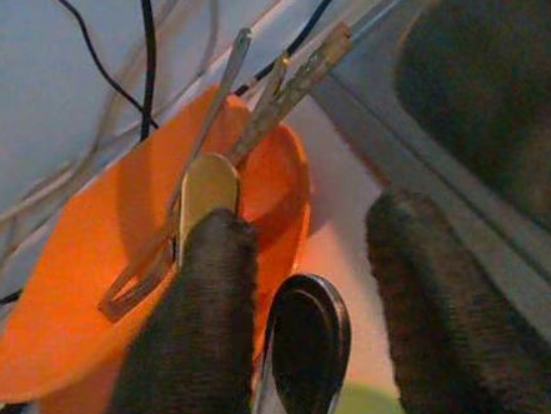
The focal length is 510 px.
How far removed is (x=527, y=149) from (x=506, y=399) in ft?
1.199

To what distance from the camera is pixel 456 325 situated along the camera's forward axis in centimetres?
6.6

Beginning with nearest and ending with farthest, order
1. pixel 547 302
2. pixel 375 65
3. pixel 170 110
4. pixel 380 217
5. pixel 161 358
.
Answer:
pixel 161 358
pixel 380 217
pixel 547 302
pixel 375 65
pixel 170 110

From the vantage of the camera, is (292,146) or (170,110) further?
(170,110)

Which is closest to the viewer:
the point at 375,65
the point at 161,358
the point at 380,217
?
the point at 161,358

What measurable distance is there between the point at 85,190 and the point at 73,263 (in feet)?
0.166

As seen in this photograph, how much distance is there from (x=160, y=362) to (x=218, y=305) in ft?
0.037

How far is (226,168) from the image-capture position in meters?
0.175

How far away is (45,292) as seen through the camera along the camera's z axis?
305mm

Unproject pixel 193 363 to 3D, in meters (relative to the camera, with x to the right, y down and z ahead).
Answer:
(-0.010, 0.019, 0.062)

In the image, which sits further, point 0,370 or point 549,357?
point 0,370

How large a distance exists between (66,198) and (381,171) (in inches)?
11.74

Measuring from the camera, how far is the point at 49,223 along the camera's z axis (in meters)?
0.445

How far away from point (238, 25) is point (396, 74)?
15.7cm

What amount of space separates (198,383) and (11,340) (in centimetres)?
25.8

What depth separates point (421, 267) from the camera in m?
0.076

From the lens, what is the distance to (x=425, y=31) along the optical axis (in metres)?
0.316

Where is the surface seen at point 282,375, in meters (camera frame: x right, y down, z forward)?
(0.002, 0.039, 0.119)

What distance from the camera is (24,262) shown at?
45.6 cm

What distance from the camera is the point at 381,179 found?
24.2 centimetres

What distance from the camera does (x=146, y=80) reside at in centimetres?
36.0

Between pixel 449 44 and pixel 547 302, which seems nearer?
pixel 547 302

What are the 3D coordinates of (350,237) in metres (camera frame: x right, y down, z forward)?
(0.034, 0.014, 0.232)
